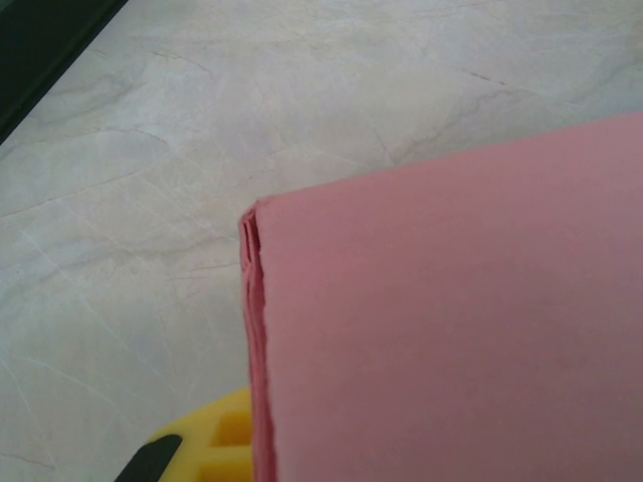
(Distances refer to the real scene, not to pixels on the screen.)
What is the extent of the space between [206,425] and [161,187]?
15.0cm

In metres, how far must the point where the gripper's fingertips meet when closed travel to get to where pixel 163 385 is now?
0.08

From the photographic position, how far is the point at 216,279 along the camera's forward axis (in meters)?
0.16

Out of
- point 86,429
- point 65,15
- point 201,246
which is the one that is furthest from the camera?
point 65,15

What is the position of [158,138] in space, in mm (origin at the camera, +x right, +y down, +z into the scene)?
(-83, -55, 208)

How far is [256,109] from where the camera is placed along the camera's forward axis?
205 mm

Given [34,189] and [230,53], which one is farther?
[230,53]

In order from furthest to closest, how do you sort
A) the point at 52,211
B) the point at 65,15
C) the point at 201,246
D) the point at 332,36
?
the point at 65,15 → the point at 332,36 → the point at 52,211 → the point at 201,246

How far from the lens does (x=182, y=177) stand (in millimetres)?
192

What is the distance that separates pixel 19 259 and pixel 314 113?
157 mm

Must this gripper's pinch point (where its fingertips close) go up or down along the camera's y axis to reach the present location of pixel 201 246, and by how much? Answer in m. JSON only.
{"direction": "up", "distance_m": 0.033}

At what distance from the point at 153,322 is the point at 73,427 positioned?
0.04m

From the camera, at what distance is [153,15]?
0.27 metres

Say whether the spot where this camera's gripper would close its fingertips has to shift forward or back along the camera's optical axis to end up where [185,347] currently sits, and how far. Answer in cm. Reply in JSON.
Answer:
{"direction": "forward", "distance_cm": 5.7}

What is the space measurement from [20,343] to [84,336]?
2.9 centimetres

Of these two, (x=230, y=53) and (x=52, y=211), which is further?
(x=230, y=53)

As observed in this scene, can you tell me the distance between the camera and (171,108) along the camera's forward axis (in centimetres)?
21.7

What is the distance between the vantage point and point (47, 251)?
18.4 cm

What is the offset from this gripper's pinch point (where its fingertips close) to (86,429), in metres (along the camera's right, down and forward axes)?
(-0.084, 0.032, 0.048)

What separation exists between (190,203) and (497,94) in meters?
0.15

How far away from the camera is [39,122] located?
231mm

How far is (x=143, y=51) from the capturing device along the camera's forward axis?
0.25 m

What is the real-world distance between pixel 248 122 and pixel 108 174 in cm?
7.7

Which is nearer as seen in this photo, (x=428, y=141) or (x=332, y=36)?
(x=428, y=141)

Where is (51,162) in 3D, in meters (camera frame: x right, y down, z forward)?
(-0.144, -0.044, 0.213)

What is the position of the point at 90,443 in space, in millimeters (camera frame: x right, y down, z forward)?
(-80, 71, 138)

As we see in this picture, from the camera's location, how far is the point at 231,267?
0.16 metres
